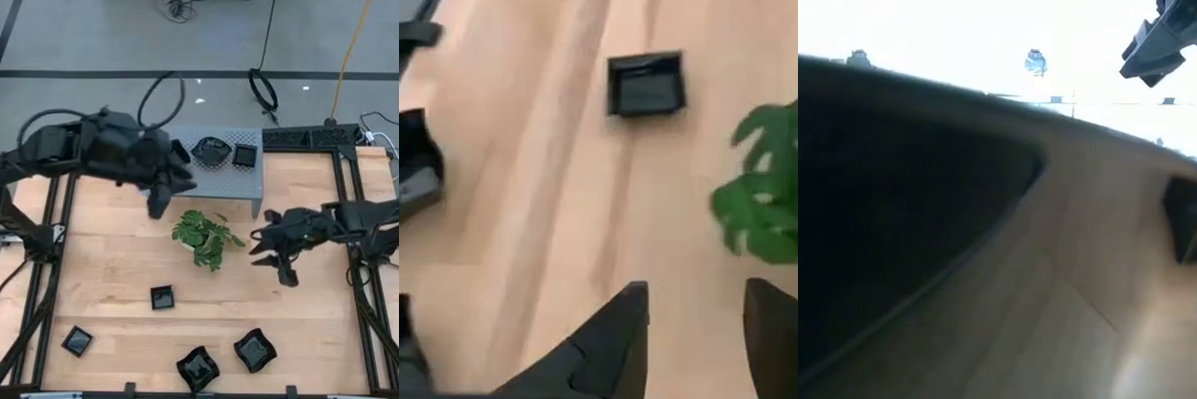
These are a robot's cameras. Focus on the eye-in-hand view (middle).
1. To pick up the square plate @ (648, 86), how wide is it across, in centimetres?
6.0 cm
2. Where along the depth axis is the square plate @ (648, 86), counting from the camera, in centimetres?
37.8 cm
